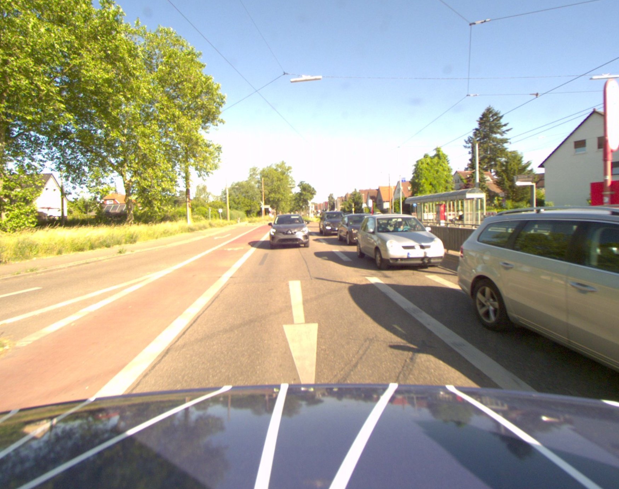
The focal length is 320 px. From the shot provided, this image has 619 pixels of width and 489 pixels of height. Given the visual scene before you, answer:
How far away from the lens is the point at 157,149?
2078 centimetres

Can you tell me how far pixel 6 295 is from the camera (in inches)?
298

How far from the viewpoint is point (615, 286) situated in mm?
3145

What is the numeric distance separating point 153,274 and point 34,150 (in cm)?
2596

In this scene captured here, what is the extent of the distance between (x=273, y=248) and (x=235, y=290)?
23.8 ft

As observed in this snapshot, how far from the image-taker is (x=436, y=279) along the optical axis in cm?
824

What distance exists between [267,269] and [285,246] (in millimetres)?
6682

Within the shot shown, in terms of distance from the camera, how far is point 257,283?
7.98 meters

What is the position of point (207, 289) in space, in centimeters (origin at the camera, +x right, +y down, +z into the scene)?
(-243, 104, 752)

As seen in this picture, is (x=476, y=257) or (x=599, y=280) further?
(x=476, y=257)

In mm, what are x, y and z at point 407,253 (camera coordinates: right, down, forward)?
(2337, 186, 8082)

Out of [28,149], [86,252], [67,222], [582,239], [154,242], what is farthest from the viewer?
[67,222]

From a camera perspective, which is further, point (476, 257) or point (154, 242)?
point (154, 242)

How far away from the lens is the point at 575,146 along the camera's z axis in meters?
37.4

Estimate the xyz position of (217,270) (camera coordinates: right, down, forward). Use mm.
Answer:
(-2902, 812, 9924)

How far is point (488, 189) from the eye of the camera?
238 feet

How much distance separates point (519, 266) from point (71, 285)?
10156 millimetres

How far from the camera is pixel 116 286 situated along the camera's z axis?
800cm

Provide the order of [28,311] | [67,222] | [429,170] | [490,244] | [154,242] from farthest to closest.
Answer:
[429,170], [67,222], [154,242], [28,311], [490,244]

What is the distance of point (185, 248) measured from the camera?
1755 centimetres

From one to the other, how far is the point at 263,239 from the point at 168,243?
6094 mm

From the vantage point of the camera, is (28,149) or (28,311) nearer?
(28,311)

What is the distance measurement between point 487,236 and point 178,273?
27.4 ft
